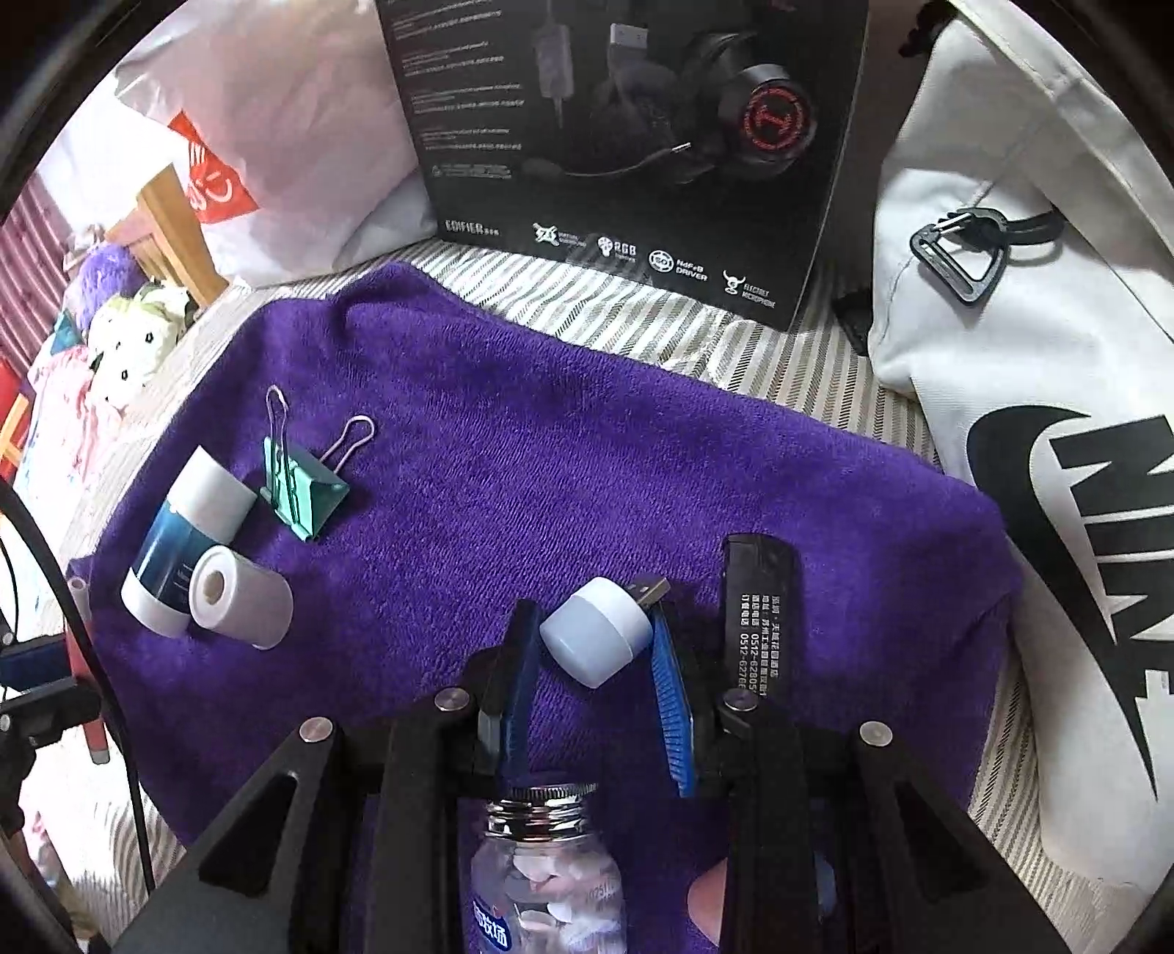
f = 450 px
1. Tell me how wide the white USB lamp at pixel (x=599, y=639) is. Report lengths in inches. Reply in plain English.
The physical width of the white USB lamp at pixel (x=599, y=639) comes out to 1 inch.
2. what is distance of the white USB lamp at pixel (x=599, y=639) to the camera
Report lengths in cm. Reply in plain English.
The distance from the camera to the white USB lamp at pixel (x=599, y=639) is 11 centimetres.
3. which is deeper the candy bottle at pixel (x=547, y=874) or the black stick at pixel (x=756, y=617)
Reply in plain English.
Of the candy bottle at pixel (x=547, y=874) and the black stick at pixel (x=756, y=617), the one with the larger depth is the black stick.
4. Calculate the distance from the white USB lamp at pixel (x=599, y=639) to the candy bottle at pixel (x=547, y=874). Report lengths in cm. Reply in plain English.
The real-world distance between the white USB lamp at pixel (x=599, y=639) and the candy bottle at pixel (x=547, y=874) is approximately 6 centimetres.
